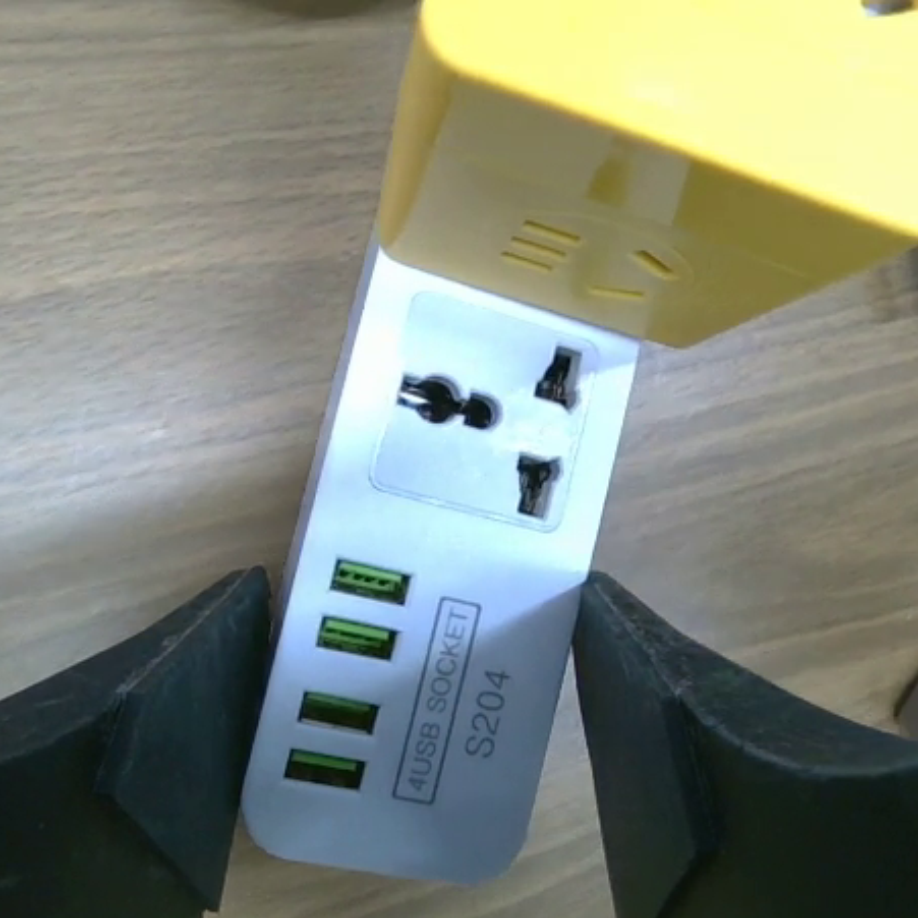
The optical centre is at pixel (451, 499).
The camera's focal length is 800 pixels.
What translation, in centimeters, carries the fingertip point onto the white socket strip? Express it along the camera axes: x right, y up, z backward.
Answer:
(0.7, 1.8, 1.9)
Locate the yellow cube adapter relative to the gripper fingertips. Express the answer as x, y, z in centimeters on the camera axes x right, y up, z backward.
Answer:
(2.6, 4.9, 7.1)
